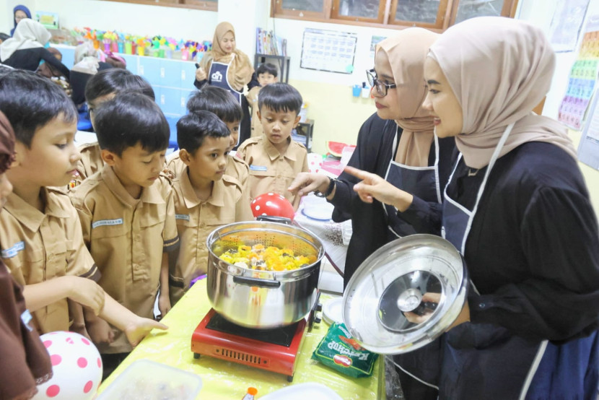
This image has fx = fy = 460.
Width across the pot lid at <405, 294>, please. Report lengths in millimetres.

322 millimetres

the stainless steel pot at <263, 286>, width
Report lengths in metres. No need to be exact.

0.26 metres

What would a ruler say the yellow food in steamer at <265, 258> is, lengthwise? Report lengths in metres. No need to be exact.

0.27 metres

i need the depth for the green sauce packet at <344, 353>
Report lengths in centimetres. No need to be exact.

117 centimetres

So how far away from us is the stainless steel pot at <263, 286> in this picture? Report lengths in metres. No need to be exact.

1.04 metres

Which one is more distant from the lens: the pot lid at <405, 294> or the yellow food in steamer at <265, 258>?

the yellow food in steamer

